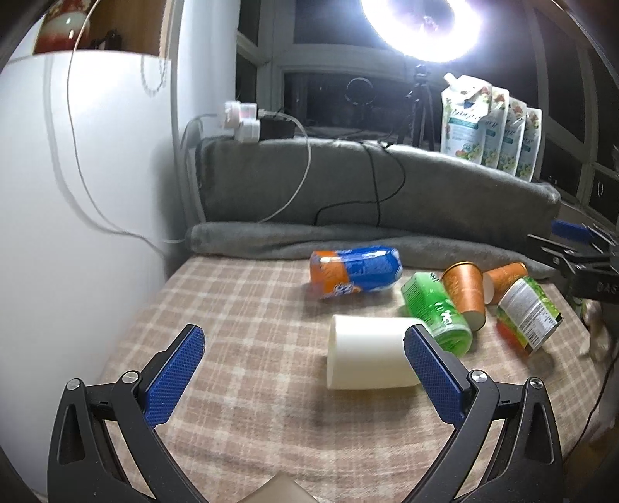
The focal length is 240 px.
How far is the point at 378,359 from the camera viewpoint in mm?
181

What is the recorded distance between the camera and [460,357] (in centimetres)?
23.3

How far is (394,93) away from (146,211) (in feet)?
3.785

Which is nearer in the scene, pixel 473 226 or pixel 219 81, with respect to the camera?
pixel 473 226

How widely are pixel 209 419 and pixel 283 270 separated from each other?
0.255 meters

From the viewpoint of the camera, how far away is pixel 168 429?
15.4 cm

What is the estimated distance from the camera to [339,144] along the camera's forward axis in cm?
36.1

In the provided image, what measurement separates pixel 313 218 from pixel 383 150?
176 millimetres

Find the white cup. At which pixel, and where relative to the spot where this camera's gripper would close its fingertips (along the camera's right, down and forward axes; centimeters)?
[370, 352], offset (5.4, 4.4, 5.2)

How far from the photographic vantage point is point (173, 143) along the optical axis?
0.382 meters

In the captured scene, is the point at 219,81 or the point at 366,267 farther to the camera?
the point at 219,81

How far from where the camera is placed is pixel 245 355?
0.244 meters

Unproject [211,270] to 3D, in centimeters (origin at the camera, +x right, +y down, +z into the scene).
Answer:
(-15.8, 2.1, 38.1)

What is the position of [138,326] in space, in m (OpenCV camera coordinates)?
(-0.233, 0.096, 0.265)

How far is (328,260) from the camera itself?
299 millimetres

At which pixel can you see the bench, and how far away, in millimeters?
(240, 309), 307 millimeters

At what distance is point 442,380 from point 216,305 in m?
0.299

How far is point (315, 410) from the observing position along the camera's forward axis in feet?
0.628

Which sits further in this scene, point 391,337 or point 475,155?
point 475,155
